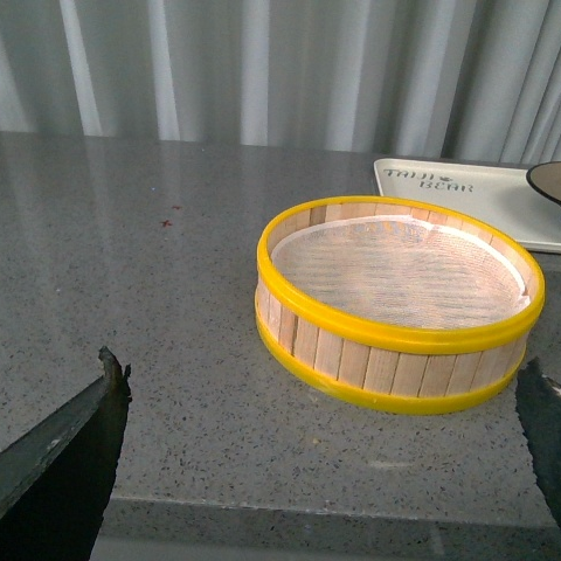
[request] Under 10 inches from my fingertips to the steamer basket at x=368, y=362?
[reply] Yes
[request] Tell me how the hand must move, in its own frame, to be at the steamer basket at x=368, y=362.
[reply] 1.9 inches to the right / 4.5 inches down / 5.8 inches forward
